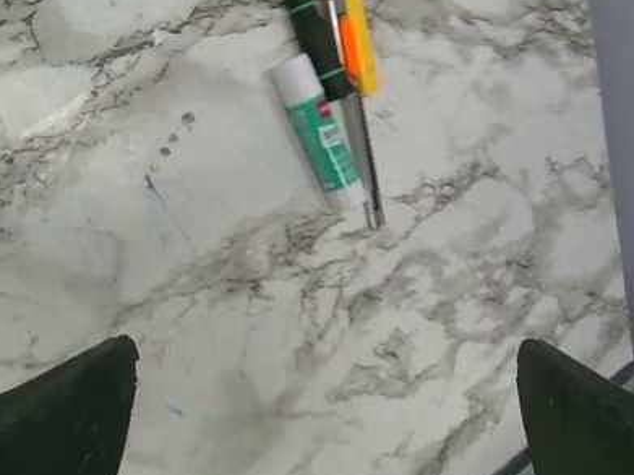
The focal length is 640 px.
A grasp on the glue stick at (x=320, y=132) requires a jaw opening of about twenty-two millimetres.
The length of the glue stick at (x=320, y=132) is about eighty-three millimetres.
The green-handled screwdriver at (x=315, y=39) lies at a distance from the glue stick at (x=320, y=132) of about forty-six millimetres.
